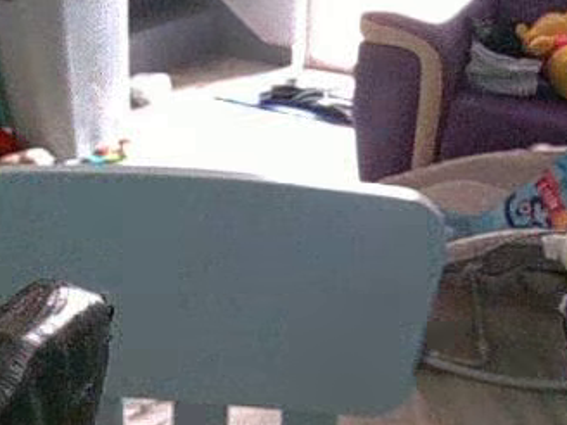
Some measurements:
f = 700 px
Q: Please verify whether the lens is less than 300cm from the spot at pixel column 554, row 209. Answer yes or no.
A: Yes.
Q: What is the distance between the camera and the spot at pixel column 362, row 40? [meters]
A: Looks like 1.538m.
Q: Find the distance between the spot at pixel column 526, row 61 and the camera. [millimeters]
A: That's 1492mm.
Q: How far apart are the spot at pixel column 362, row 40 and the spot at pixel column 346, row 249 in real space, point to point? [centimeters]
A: 113.6cm
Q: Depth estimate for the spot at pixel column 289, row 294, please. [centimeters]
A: Approximately 48.9cm.
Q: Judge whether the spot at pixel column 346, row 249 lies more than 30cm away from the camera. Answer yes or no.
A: Yes.
